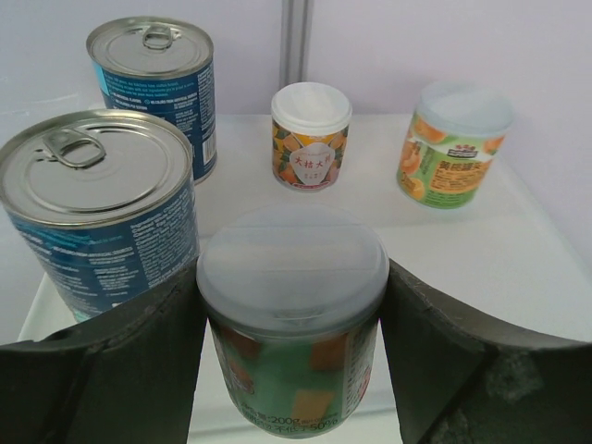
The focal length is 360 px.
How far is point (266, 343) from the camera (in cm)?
10.3
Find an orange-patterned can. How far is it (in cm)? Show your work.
Position in the image: (311, 113)
Endpoints: (311, 82), (311, 190)
Size in the image = 190 - 82 = 108 px
Physical size ≈ 9.2 cm
Depth = focal length * physical size / size in the image = 360 * 9.2 / 108 = 30.7 cm
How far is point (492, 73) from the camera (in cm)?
38.9
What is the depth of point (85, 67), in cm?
33.5
